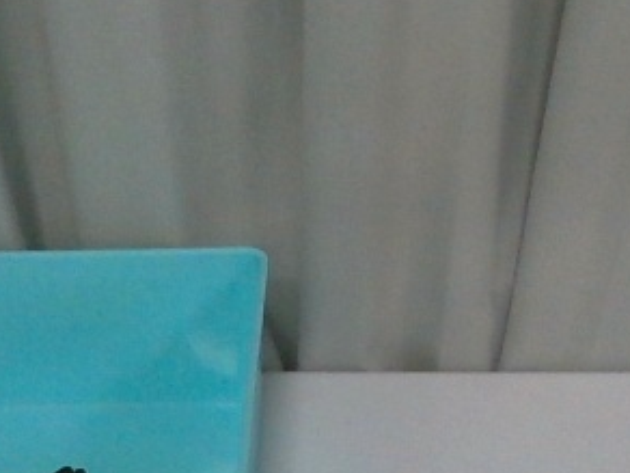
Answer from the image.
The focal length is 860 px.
Distance of the turquoise bin at x=167, y=413 from the lens? 49.8 cm
Find the depth of the spot at pixel x=406, y=14. 41.6 cm
Has the spot at pixel x=402, y=91 got more than 70 cm of space between it and the camera? Yes or no? no
